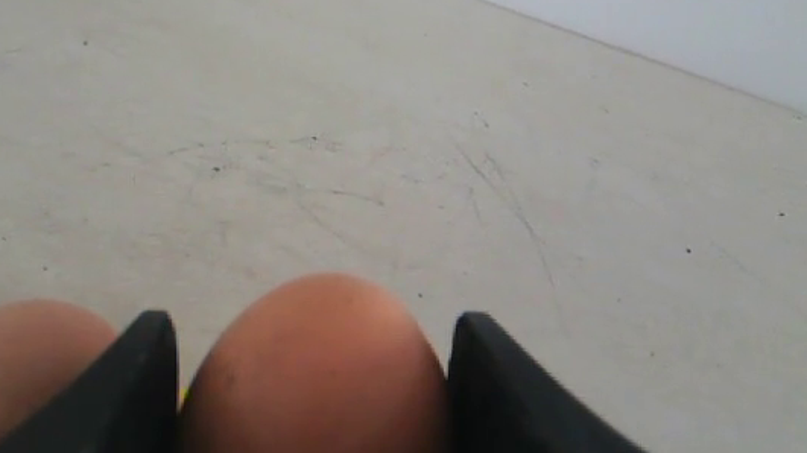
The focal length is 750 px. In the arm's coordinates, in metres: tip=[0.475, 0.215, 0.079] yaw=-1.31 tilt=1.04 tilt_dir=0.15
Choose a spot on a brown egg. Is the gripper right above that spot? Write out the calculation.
Brown egg: at (312, 424)
Where the gripper would land: (314, 364)
Error right in the image ≈ -0.003 m
Error up in the image ≈ -0.016 m
Image right, in the arm's axes = (cos(yaw), sin(yaw)) = (cos(-1.31), sin(-1.31)) = (0.258, -0.966)
Image up, in the arm's axes = (-sin(yaw), cos(yaw)) = (0.966, 0.258)
Move = error right × image right + error up × image up = -0.003 × (0.258, -0.966) + (-0.016) × (0.966, 0.258) = (-0.016, -0.001) m
New position = tip + move = (0.475, 0.215) + (-0.016, -0.001) = (0.459, 0.214) m
Length of the move = √((-0.016)² + (-0.001)²) = 0.016 m
Lined up (within 0.02 m)? 0.016 < 0.02, so yes
